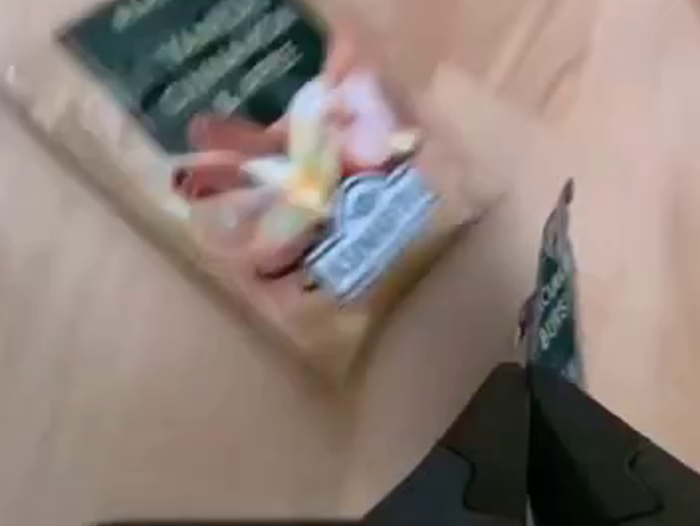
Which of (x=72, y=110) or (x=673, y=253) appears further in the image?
(x=673, y=253)

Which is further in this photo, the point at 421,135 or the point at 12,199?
the point at 421,135

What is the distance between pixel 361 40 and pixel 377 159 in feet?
0.084

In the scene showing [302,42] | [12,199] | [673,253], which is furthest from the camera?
[673,253]

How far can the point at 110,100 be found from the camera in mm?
115

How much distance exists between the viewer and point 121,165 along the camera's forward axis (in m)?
0.115

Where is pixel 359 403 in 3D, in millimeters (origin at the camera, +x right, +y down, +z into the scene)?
(2, 29, 132)

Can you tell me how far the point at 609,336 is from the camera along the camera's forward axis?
0.554ft

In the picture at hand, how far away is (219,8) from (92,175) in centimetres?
3.8

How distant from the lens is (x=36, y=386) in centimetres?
10.7

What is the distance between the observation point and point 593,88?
0.173 metres

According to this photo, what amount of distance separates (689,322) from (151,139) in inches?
6.35

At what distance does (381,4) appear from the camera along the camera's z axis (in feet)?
0.466

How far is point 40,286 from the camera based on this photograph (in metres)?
0.108

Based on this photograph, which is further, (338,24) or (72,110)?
(338,24)

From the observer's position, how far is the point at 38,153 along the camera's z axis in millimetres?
110

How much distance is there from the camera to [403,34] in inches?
5.68

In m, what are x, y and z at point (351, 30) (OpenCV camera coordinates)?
(0.001, -0.048, 0.136)

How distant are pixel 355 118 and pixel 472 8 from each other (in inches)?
1.89

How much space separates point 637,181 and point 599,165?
1.7cm

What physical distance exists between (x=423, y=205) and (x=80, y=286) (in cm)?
6.7

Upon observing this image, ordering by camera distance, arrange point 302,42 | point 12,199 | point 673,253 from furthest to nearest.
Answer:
point 673,253 > point 302,42 > point 12,199

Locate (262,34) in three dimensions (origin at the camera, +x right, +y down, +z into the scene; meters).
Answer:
(-0.015, -0.042, 0.126)
